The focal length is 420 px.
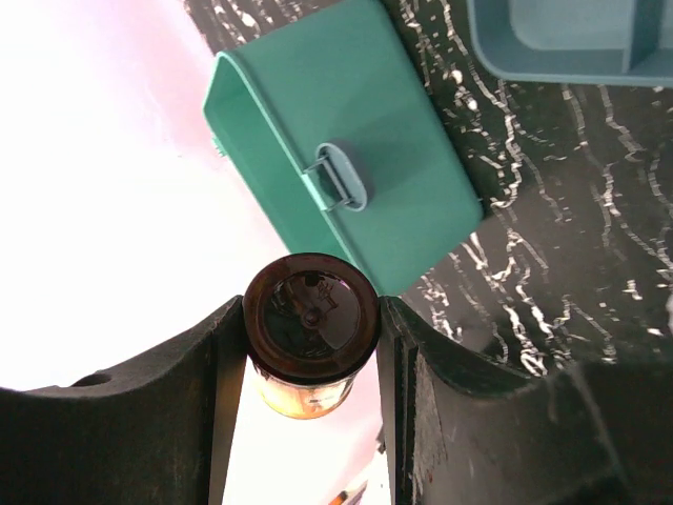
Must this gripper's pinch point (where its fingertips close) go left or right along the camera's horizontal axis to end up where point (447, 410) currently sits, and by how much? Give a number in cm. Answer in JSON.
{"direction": "right", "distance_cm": 2.5}

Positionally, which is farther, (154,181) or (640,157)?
(154,181)

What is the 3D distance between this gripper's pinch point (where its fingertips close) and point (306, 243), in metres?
0.297

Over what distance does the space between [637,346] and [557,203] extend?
122 mm

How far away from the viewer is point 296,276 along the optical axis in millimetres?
137

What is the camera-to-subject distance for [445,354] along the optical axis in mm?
89

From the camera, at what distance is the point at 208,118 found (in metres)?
0.385

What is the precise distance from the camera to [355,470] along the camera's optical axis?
800mm

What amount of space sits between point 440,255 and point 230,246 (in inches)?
17.84

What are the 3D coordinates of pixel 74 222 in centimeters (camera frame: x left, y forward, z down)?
(38.7, 60.3, -5.0)

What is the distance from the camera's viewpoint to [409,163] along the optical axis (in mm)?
301

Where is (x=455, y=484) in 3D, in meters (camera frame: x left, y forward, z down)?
(-0.019, 0.065, 0.036)

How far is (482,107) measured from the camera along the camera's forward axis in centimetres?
28.2

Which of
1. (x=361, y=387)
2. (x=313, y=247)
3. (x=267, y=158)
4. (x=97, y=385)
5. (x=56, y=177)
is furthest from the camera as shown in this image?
(x=361, y=387)

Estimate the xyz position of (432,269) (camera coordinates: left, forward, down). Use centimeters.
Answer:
(-10.9, 47.4, 1.5)

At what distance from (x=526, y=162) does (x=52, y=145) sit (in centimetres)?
62.5

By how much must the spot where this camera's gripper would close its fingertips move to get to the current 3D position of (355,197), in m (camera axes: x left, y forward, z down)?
(-0.020, 0.123, -0.056)

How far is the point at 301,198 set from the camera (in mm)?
433

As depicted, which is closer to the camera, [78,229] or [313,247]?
[313,247]

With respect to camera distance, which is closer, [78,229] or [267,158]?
[267,158]

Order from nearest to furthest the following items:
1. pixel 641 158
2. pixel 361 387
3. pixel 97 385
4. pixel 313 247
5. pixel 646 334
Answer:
1. pixel 97 385
2. pixel 641 158
3. pixel 646 334
4. pixel 313 247
5. pixel 361 387

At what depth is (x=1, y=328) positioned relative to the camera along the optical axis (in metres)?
0.578

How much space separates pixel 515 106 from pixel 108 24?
617 mm

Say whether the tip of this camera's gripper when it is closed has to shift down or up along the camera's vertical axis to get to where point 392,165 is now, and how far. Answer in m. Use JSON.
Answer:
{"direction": "up", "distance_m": 0.081}

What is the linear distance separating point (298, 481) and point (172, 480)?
77.7 centimetres

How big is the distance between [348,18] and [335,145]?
105mm

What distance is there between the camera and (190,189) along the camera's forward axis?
2.177 ft
